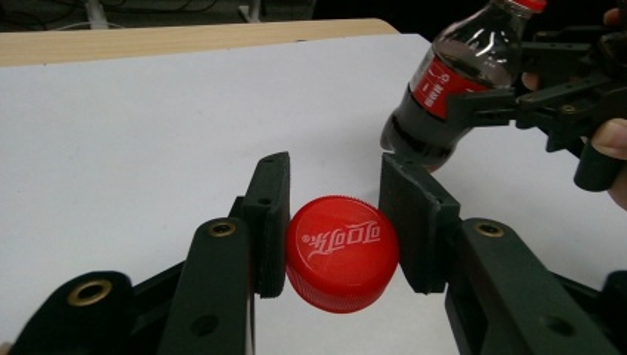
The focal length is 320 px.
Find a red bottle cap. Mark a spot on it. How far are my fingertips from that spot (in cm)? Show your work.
Where the fingertips would meet: pixel (342, 196), depth ≈ 11.2 cm
Red bottle cap: pixel (340, 250), depth ≈ 8.6 cm
Forward = object depth - fingertip depth = 8.6 - 11.2 = -2.6 cm
Right of the fingertips ≈ -0.3 cm
Down from the fingertips ≈ 1.3 cm
Total distance = √(forward² + right² + down²) = √((-2.6)² + (-0.3)² + 1.3²) = 2.9 cm
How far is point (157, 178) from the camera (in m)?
0.268
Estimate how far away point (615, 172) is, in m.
0.239
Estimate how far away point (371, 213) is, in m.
0.093
